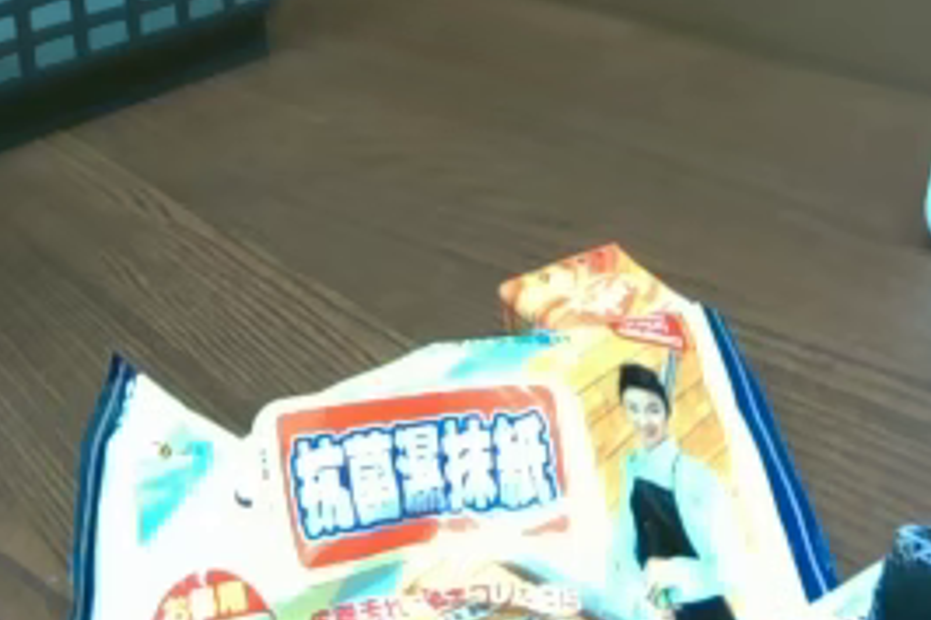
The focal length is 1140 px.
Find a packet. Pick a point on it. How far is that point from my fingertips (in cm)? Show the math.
Where the fingertips would meet: pixel (313, 587), depth ≈ 9.5 cm
Packet: pixel (351, 558), depth ≈ 30.4 cm
Forward = object depth − fingertip depth = 30.4 − 9.5 = 20.9 cm
Right of the fingertips ≈ 1.0 cm
Down from the fingertips ≈ 6.9 cm
Straight-line distance = √(forward² + right² + down²) = √(20.9² + 1.0² + 6.9²) = 22.0 cm
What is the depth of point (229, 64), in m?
0.766
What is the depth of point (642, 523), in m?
0.310
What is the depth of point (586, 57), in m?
0.739
